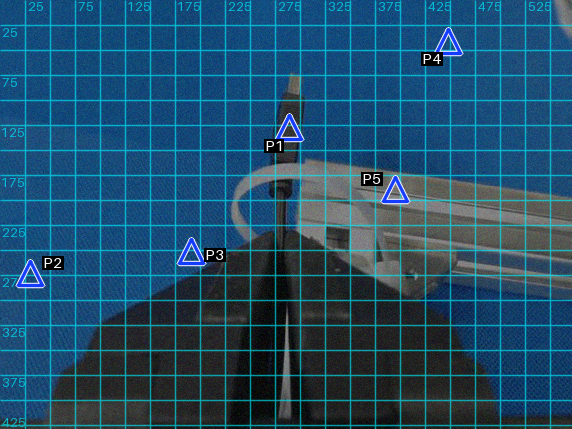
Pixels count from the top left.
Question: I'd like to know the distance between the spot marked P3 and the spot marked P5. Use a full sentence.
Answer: Measured in 3D, the distance from the spot marked P3 to the spot marked P5 is 7.5 cm.

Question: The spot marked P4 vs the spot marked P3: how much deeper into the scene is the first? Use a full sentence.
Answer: In this image, the spot marked P4 is behind the spot marked P3 by roughly 6.5 cm.

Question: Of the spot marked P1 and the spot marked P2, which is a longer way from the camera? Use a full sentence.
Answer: Of the spot marked P1 and the spot marked P2, the one sitting further away is the spot marked P2.

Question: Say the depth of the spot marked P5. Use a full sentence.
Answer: The distance from the camera to the spot marked P5 is 19.5 cm.

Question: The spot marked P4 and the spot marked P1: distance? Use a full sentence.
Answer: The distance from the spot marked P4 to the spot marked P1 is 15.7 cm.

